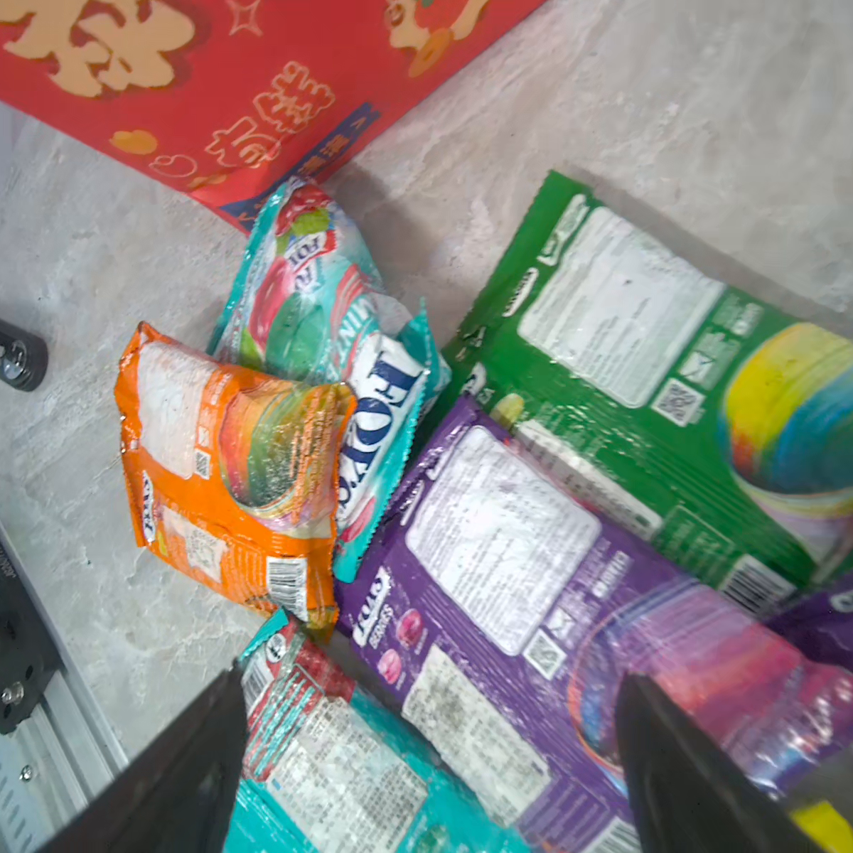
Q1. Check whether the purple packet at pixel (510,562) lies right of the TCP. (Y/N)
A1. Y

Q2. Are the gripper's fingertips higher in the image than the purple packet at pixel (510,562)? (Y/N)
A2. N

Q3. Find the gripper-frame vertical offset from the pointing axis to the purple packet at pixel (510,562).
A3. down: 3.4cm

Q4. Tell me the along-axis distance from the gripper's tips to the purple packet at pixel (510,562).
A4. 7.4cm

